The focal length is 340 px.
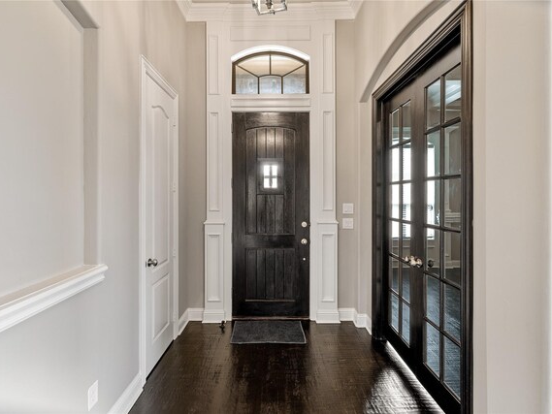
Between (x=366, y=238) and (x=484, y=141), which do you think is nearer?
(x=484, y=141)

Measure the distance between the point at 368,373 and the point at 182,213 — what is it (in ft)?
7.40

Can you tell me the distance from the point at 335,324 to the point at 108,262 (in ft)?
8.28

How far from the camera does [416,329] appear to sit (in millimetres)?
2439

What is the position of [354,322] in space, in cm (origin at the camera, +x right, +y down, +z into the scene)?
(84, 124, 364)

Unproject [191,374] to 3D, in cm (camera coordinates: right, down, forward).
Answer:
(-63, 125, 251)

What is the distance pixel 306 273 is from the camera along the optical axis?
12.3 ft

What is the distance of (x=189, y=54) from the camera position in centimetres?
370

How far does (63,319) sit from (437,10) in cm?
254

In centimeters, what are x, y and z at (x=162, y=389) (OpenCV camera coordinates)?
(-78, 126, 231)

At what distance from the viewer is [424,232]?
7.57ft

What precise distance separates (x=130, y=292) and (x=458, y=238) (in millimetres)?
2023

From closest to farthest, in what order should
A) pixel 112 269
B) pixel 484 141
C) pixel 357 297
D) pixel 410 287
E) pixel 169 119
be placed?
pixel 484 141, pixel 112 269, pixel 410 287, pixel 169 119, pixel 357 297

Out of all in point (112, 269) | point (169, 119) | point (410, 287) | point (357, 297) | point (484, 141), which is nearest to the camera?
point (484, 141)

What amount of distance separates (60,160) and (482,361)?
2.15 m

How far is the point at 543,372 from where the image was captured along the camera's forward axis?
43.9 inches

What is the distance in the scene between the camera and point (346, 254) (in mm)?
3750

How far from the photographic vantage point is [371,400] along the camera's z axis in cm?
220

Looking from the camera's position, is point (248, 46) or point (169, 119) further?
point (248, 46)

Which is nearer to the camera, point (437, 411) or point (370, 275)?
point (437, 411)

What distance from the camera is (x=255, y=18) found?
369 cm

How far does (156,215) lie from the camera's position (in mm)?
2722

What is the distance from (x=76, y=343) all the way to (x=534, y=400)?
6.16 feet
